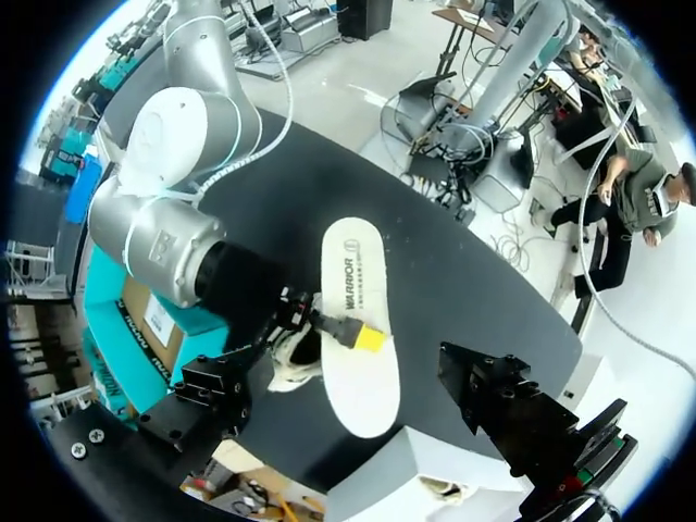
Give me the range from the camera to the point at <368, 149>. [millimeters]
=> Approx. 1076 millimeters
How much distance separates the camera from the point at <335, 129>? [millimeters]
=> Approx. 1172 millimeters
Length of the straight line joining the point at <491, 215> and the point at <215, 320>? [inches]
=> Approx. 51.3 inches
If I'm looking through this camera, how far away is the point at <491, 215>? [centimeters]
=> Approx. 109.3 centimeters
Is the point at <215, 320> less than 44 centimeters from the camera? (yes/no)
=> Yes
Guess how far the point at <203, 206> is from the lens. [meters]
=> Approx. 0.404 meters
